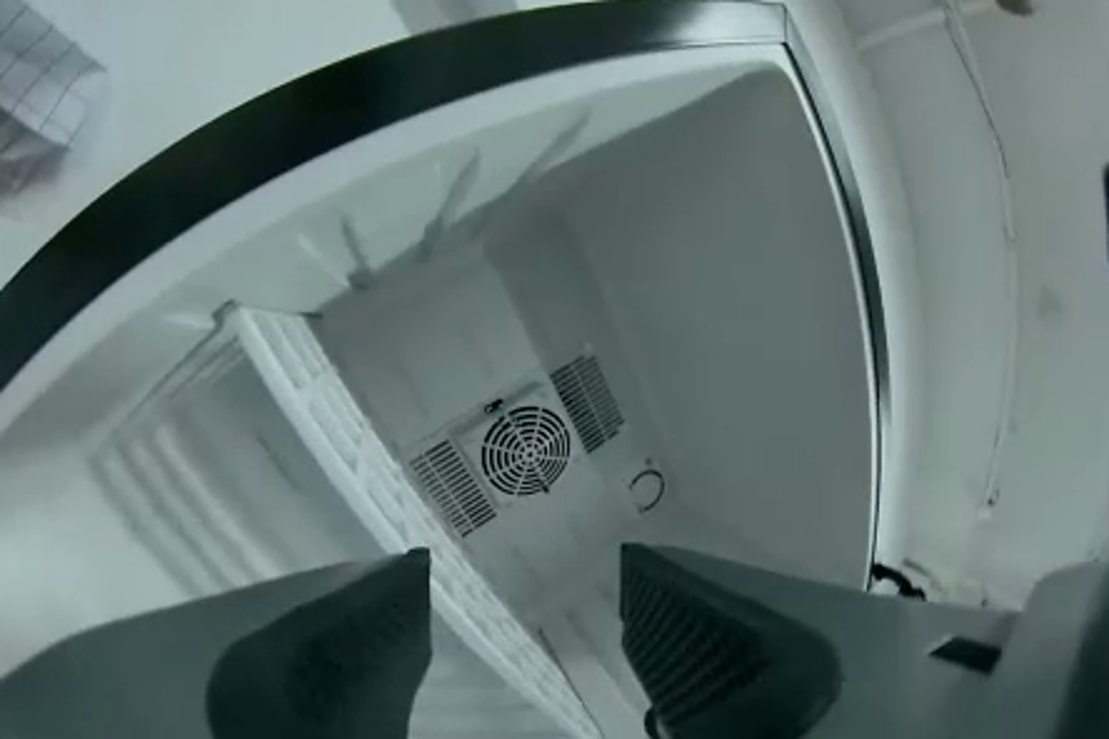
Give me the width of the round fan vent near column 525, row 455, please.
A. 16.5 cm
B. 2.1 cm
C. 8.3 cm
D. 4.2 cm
C
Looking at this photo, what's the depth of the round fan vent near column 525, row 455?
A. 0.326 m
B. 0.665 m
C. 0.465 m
A
